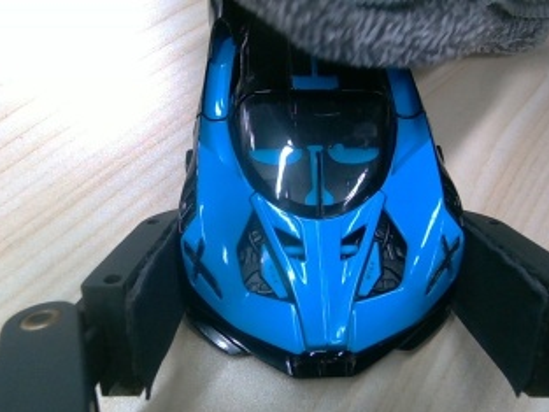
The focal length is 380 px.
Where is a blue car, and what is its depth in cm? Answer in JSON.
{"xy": [321, 211], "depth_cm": 8.0}
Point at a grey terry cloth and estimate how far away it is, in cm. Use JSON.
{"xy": [360, 32], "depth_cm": 9.4}
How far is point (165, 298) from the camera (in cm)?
7.6
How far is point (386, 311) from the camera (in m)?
0.075
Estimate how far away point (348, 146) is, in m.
0.086
